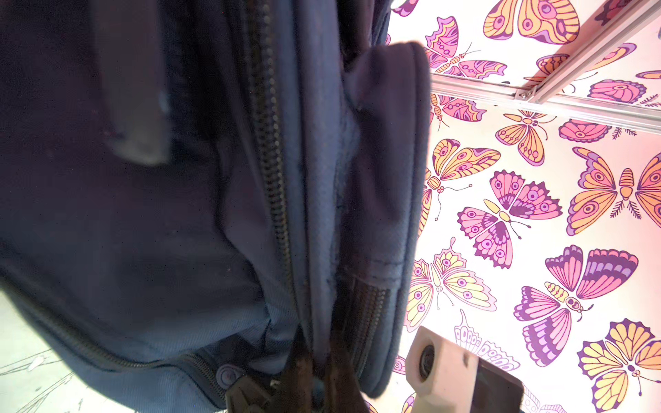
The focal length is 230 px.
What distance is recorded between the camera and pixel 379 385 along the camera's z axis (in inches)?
3.49

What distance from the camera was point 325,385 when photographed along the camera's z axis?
0.066 m

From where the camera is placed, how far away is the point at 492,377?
0.116 meters

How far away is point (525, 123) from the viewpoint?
2.006 ft

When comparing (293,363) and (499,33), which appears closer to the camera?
(293,363)

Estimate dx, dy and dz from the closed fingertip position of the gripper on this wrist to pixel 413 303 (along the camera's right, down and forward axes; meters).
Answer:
(0.274, 0.219, 0.564)

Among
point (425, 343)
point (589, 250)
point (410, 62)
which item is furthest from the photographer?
point (589, 250)

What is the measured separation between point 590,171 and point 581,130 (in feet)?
0.318

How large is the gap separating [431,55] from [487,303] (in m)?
0.622

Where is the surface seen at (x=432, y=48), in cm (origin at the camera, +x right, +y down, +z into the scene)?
(28.2, -35.3, 56.8)

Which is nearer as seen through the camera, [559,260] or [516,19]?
[516,19]

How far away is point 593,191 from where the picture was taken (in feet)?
1.848

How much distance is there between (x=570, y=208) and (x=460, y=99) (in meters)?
0.373

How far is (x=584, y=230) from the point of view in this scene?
1.849 feet

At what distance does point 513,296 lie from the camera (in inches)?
23.38

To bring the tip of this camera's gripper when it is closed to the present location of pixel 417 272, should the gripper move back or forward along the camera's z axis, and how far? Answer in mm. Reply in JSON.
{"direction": "forward", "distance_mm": 567}

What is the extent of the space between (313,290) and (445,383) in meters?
0.098

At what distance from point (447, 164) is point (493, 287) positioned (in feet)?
1.075

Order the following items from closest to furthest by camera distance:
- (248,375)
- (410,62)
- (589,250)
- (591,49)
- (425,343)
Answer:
(410,62), (248,375), (425,343), (591,49), (589,250)

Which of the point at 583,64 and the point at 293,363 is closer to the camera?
the point at 293,363

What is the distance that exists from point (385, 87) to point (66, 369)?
209mm

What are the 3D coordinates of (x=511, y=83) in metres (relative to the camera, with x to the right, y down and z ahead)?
(0.496, -0.284, 0.592)

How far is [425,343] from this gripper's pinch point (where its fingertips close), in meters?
0.090

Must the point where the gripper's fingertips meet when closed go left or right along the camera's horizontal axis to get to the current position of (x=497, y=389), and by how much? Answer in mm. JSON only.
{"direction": "right", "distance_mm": 89}

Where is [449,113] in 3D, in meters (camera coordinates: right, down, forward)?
(0.381, -0.239, 0.666)

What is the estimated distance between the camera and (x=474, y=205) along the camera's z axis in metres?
0.633

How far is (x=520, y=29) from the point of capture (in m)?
0.452
